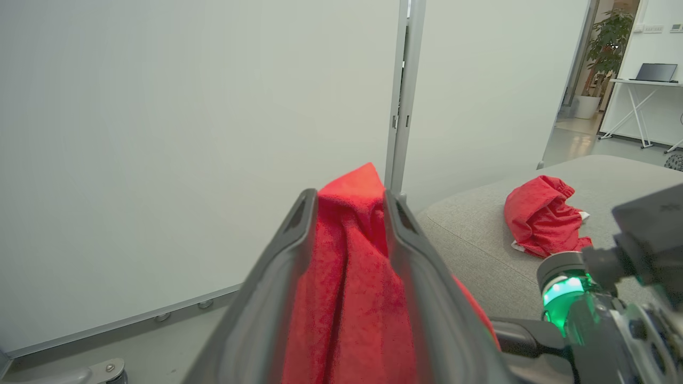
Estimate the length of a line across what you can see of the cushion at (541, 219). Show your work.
Actual size ≈ 10.9 cm
Endpoints: (510, 232), (574, 207)
Size in pixels = √((574 - 510)² + (232 - 207)²) = 69 px
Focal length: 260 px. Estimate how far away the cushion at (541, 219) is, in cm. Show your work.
Distance from the camera = focal length × actual size / size in pixels = 260 × 10.9 / 69 = 41.1 cm
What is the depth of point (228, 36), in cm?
50.9
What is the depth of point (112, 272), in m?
0.590
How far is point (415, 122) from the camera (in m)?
0.819
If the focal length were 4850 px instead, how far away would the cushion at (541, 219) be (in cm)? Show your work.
Distance from the camera = focal length × actual size / size in pixels = 4850 × 10.9 / 69 = 766.2 cm
